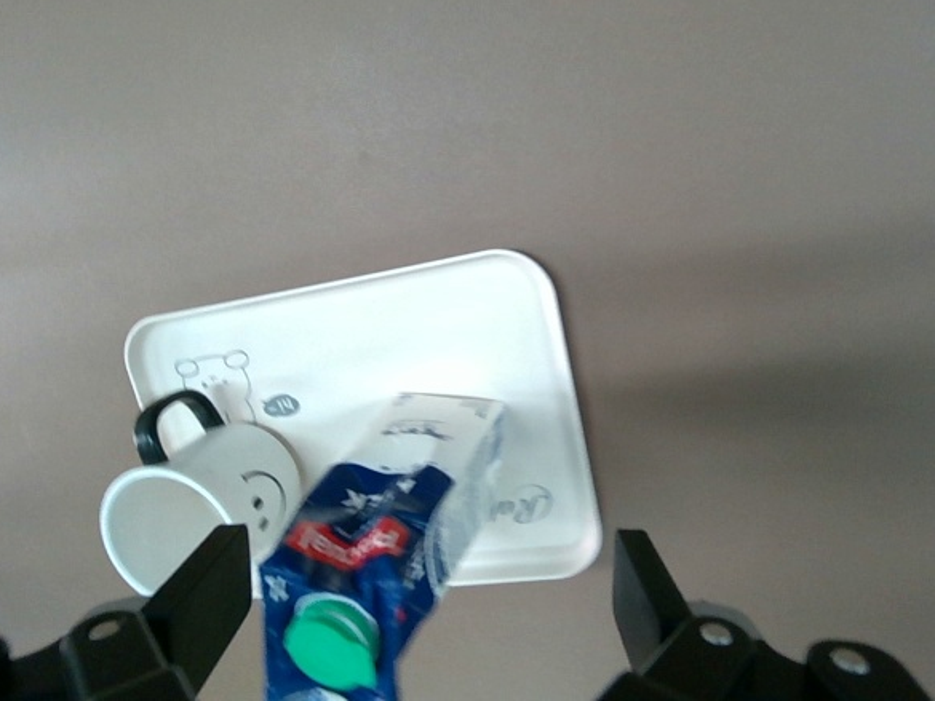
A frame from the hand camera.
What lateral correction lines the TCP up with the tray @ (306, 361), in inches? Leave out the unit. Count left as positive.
+4
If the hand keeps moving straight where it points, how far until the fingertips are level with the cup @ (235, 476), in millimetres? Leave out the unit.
207
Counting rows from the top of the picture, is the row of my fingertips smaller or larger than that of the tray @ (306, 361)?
Larger.
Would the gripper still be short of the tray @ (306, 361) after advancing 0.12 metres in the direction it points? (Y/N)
Y.
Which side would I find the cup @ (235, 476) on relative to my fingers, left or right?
left
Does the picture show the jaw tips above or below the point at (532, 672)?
Above.
